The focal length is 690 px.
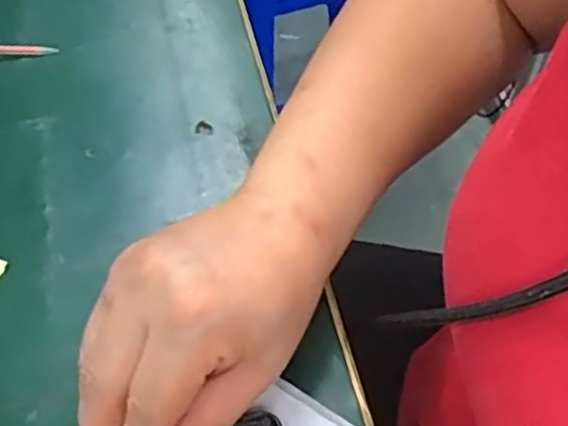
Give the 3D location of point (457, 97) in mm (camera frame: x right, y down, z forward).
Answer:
(87, -58, 355)

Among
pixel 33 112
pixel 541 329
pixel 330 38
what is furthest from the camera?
pixel 33 112

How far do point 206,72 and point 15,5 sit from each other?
0.161 meters

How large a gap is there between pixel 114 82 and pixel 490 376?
0.300 m

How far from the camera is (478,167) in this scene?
0.268m

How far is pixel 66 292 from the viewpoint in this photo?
342 mm

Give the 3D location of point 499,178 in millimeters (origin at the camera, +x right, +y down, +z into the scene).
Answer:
(75, -12, 245)

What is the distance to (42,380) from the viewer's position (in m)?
0.314

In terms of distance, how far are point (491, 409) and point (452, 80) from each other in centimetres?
18.0

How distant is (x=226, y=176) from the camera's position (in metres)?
0.386

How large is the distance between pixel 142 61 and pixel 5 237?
146 millimetres

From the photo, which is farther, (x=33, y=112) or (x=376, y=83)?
(x=33, y=112)

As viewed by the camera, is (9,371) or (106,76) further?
(106,76)

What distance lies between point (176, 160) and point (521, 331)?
0.237 m

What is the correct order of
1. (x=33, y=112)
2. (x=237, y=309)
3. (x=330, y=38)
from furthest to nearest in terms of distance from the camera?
(x=33, y=112) → (x=330, y=38) → (x=237, y=309)

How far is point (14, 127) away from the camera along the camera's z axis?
410mm

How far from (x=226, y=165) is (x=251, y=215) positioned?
10.7 cm

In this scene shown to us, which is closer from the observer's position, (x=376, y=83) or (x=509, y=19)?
(x=376, y=83)

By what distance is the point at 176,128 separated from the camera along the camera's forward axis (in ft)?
1.344

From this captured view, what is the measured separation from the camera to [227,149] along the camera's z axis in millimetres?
397

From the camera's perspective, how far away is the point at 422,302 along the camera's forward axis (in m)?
0.566

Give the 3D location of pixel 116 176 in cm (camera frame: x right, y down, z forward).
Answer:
(-9.5, -2.1, 38.9)

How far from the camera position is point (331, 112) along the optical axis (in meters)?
0.316
